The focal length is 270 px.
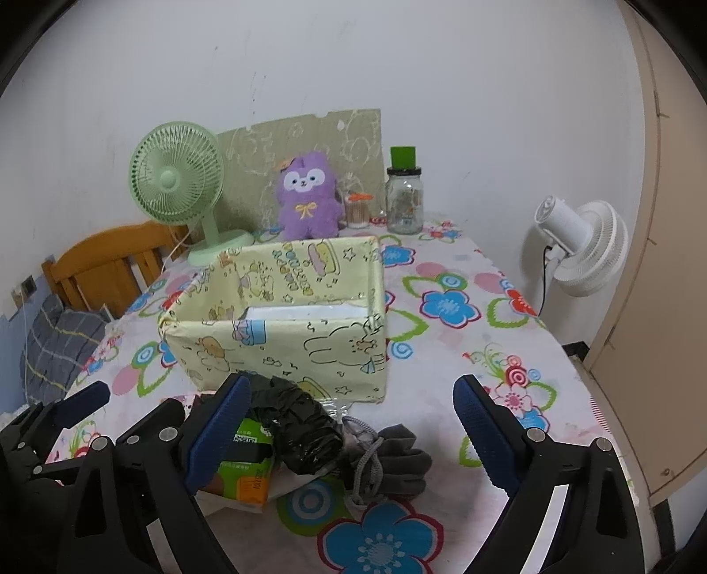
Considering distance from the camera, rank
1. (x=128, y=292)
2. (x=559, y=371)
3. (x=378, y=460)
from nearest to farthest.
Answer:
(x=378, y=460), (x=559, y=371), (x=128, y=292)

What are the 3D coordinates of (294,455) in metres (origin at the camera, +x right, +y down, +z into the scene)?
(-0.037, 0.101, 0.156)

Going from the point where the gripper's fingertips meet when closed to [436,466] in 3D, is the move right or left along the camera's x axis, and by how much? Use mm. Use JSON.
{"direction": "right", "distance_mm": 66}

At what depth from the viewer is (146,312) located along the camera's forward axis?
403 mm

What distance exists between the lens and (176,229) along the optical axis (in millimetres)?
628

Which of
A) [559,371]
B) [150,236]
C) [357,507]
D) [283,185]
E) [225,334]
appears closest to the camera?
[357,507]

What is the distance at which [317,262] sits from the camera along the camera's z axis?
0.317 meters

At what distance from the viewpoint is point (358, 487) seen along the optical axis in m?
0.143

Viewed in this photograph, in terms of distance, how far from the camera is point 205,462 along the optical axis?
65mm

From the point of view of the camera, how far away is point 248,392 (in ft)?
0.358

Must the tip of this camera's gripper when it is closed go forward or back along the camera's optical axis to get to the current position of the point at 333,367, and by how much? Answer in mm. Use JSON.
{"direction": "forward", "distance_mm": 75}

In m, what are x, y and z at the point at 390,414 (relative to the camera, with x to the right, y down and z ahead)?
(0.035, 0.099, 0.224)

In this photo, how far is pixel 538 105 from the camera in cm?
47.2

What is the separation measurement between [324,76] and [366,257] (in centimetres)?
51.1

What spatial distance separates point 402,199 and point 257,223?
39.2cm

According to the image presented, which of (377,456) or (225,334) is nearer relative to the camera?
(377,456)

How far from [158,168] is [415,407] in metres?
0.561

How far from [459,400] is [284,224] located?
528mm

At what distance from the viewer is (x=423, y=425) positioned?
211 mm

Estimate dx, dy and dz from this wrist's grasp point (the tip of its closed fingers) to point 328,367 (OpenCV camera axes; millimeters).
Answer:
(-18, 13, 75)

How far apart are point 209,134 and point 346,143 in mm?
324

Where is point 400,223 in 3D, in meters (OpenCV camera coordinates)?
(0.102, -0.166, 0.547)

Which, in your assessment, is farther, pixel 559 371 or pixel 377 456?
pixel 559 371

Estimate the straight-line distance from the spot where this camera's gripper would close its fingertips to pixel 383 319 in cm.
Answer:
6.6

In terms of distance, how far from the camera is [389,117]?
1.764 feet

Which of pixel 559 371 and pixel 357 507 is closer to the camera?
pixel 357 507

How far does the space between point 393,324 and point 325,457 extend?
0.191 metres
